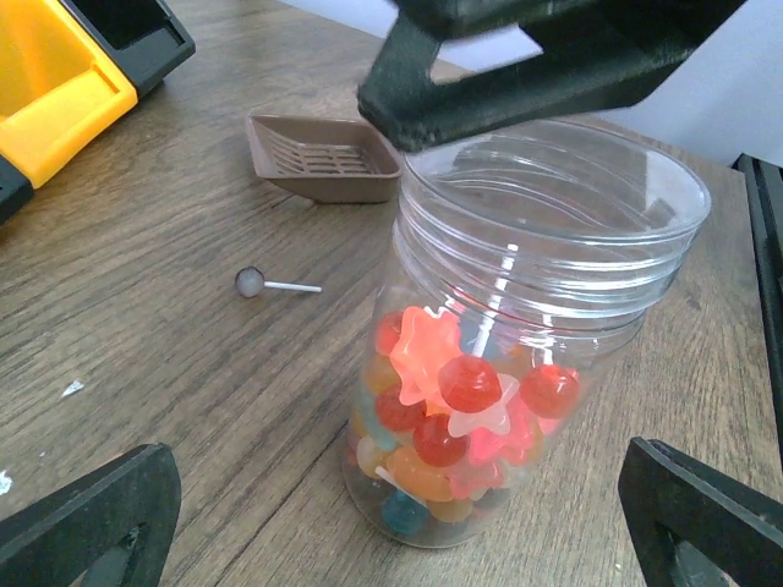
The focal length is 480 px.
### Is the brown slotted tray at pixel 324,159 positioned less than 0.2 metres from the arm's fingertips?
No

